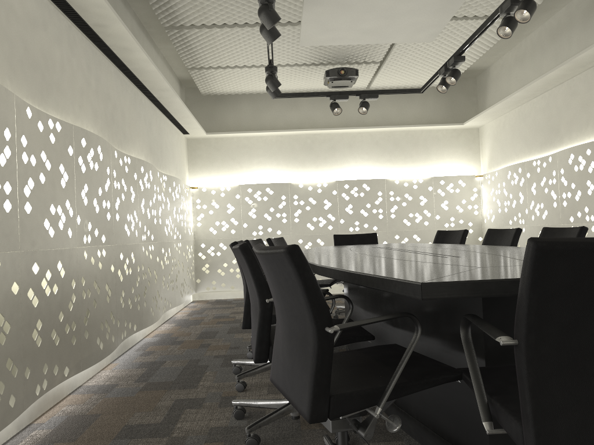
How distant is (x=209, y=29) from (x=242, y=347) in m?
2.56

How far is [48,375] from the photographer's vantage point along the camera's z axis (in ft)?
7.72

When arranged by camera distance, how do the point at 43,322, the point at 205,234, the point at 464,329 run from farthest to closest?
the point at 205,234 > the point at 43,322 > the point at 464,329

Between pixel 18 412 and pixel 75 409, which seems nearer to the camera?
pixel 18 412

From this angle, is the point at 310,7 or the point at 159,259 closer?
the point at 310,7

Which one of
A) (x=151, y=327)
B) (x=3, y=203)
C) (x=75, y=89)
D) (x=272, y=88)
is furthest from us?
(x=151, y=327)

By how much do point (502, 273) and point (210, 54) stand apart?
4110 mm

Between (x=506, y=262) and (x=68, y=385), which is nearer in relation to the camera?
(x=506, y=262)

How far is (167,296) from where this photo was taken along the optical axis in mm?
4790

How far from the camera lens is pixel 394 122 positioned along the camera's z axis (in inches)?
257

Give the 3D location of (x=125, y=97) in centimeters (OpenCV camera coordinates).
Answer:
(-130, -95, 388)

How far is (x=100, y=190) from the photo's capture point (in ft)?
10.7

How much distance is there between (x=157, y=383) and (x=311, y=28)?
2.43 meters

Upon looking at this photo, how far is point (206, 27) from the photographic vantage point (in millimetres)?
4216

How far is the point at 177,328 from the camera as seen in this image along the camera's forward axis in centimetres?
445

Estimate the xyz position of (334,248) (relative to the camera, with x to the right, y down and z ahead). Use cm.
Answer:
(29, 20, 390)

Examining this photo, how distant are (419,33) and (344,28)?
56cm

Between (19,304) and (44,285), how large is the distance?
0.36 meters

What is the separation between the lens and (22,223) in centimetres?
214

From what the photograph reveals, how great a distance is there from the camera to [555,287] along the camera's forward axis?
987mm

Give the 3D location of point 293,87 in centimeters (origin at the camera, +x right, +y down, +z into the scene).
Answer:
(-4, -159, 605)

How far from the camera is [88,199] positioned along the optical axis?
9.52ft

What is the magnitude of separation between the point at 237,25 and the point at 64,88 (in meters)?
1.87
